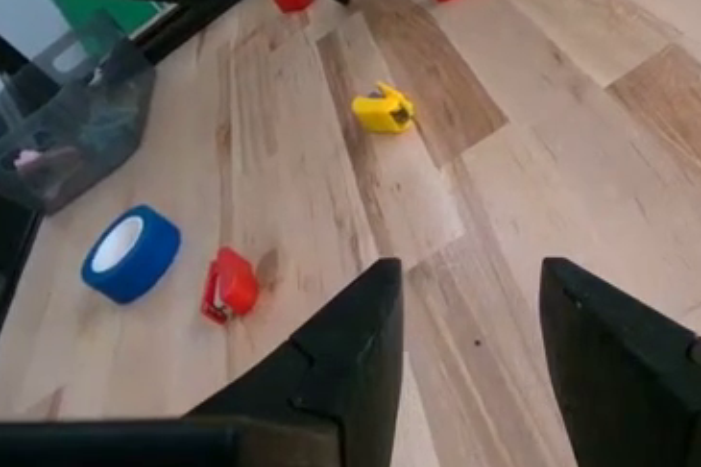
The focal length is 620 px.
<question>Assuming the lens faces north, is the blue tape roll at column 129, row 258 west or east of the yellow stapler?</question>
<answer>West</answer>
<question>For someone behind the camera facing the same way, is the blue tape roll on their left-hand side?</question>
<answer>Yes</answer>
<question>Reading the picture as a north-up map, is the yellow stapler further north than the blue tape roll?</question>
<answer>Yes</answer>
